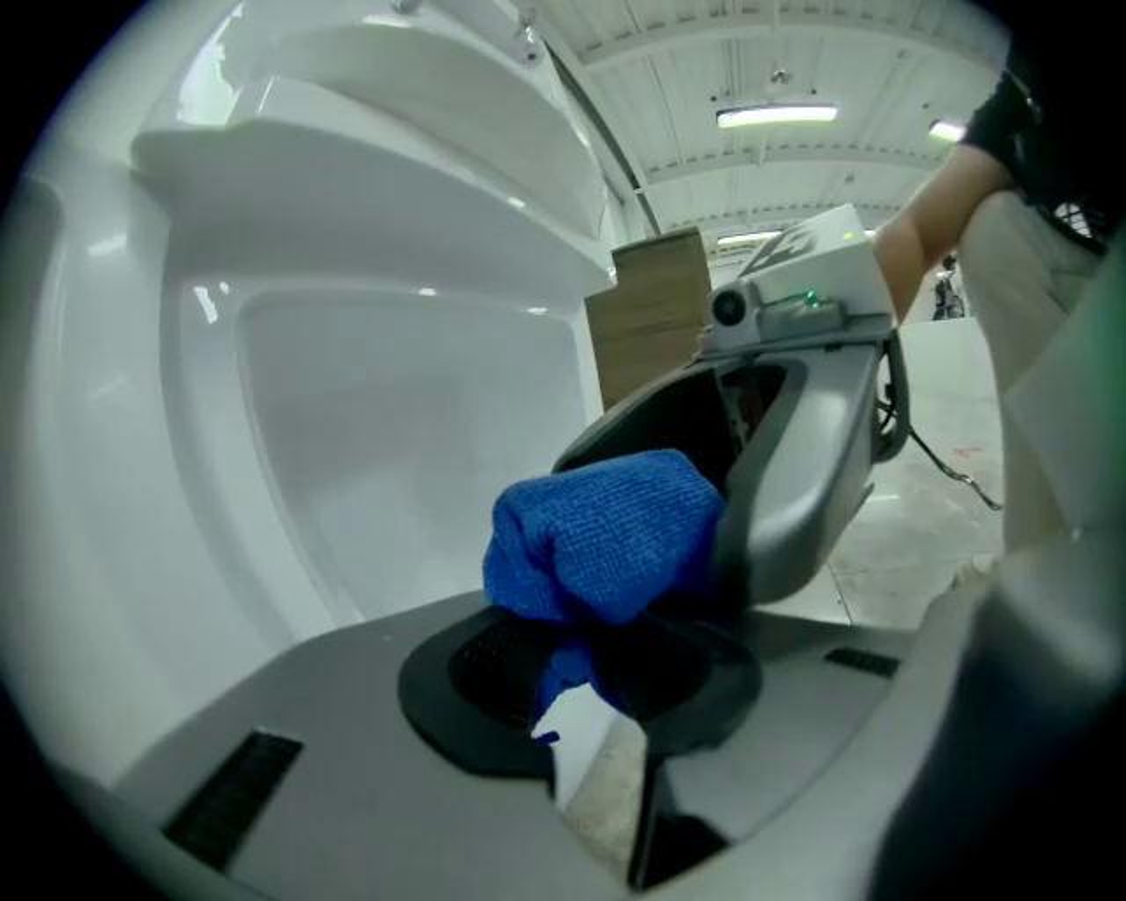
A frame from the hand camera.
To grasp the cloth at [592, 542], the gripper must open about 3.9 cm.
From the lens, the cloth at [592, 542] is about 5.7 cm away.
